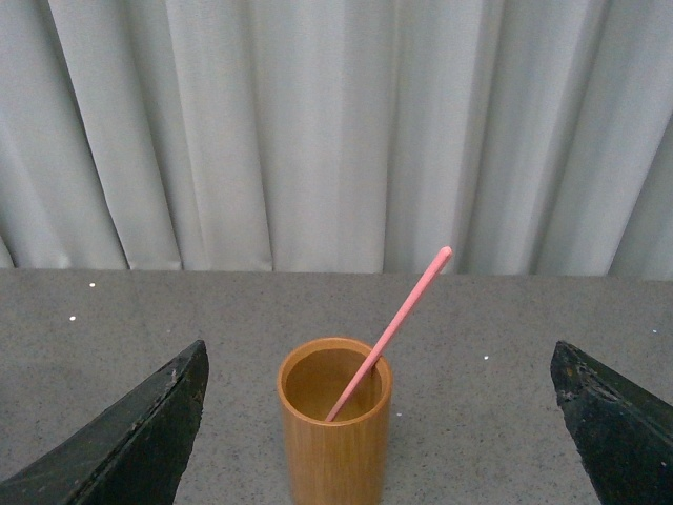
Is pixel <271, 181> farther from the camera than pixel <615, 428>?
a. No
b. Yes
b
Range to pixel <421, 488>?
a. 4.1 inches
b. 14.0 inches
c. 25.7 inches
d. 7.6 inches
b
Quick one: pixel <176, 300> or pixel <436, 444>, which is farther out from the camera?
a. pixel <176, 300>
b. pixel <436, 444>
a
Check which of pixel <580, 150> and pixel <38, 412> is farther from the camera.
a. pixel <580, 150>
b. pixel <38, 412>
a
how far is pixel <615, 428> from pixel <271, 181> in real life
a. 21.9 inches
b. 46.9 inches
a
need distance pixel <38, 412> to pixel <436, 444>
a. 74.4 inches
b. 34.2 inches
c. 7.2 inches
d. 15.8 inches
d
